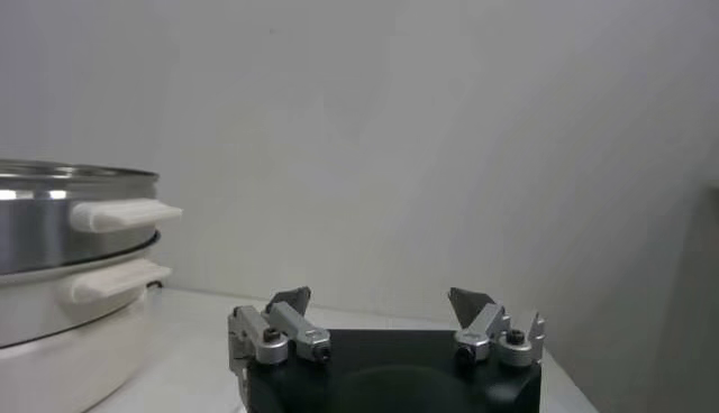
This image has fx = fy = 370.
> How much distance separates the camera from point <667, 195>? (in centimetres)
58.0 cm
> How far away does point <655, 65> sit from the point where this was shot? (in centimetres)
55.8 cm
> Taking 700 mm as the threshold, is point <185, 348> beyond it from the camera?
No
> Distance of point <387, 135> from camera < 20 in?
No
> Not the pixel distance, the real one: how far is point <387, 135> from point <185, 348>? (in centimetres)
42.7 cm
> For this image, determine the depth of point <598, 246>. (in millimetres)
599 mm
